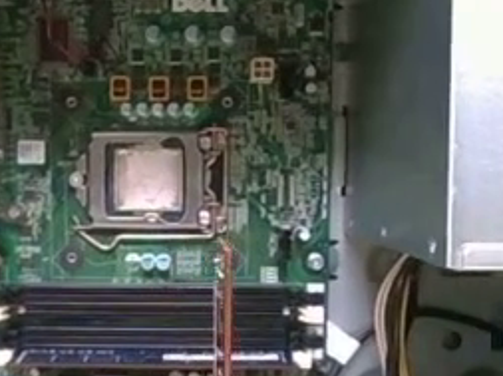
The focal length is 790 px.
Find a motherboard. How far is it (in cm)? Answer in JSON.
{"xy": [62, 126], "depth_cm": 38.1}
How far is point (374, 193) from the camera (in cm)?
32.9
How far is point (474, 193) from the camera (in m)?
0.237
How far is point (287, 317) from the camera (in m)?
0.377
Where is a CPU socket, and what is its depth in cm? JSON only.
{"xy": [150, 184], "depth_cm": 37.7}
